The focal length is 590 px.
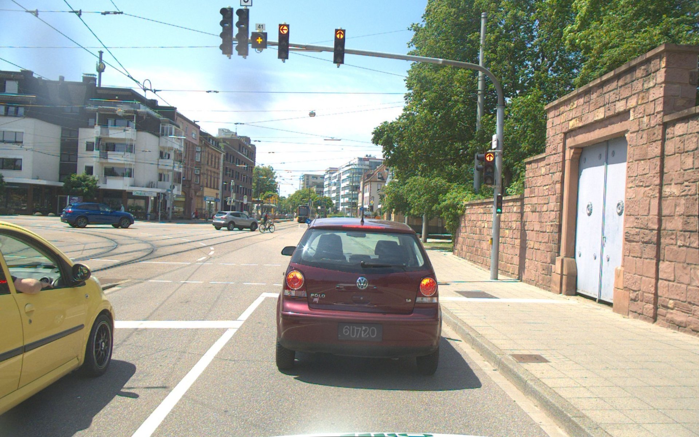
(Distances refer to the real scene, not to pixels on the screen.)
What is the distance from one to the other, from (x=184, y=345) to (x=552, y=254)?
8.74m

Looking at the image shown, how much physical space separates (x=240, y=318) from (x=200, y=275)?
6.08m

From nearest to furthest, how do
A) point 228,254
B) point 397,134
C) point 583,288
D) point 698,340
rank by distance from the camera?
point 698,340
point 583,288
point 228,254
point 397,134

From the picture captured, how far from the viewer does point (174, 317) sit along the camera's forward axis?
8354 millimetres

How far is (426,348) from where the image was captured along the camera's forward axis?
5.37 meters

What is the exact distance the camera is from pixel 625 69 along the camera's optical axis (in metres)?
9.68

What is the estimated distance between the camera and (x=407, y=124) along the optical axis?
26.9 metres

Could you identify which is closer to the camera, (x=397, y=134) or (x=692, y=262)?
(x=692, y=262)

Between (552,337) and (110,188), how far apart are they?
68.7 meters

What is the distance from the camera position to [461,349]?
700cm

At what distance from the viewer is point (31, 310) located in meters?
4.09

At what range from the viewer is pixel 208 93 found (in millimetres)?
21186

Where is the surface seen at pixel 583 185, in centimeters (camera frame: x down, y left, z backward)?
(-57, -464, -1194)

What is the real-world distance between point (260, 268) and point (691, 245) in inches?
428

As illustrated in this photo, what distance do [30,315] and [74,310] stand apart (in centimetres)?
66

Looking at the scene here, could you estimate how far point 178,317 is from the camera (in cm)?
844

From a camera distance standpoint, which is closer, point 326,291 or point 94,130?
point 326,291

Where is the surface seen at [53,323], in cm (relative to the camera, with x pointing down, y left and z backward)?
(76, 224, -436)

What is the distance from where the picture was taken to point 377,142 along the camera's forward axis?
94.7ft

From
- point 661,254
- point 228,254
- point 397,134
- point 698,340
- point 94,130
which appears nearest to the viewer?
point 698,340

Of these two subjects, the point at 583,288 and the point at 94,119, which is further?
the point at 94,119

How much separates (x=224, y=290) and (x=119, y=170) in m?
70.1

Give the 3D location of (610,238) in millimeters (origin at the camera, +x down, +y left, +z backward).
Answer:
(408, -4638, -10685)
